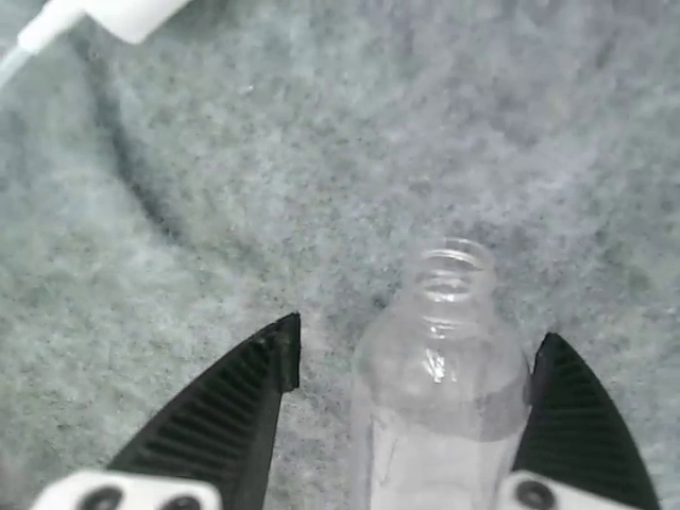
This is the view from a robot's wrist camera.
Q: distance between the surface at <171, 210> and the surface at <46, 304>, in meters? approximately 0.050 m
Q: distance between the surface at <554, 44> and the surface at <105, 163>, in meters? approximately 0.111 m
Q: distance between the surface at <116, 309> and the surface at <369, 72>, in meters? approximately 0.097 m
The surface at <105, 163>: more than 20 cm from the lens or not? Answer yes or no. no
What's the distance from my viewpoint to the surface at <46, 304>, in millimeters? approximately 139 mm
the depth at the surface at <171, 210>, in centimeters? approximately 12.7 cm
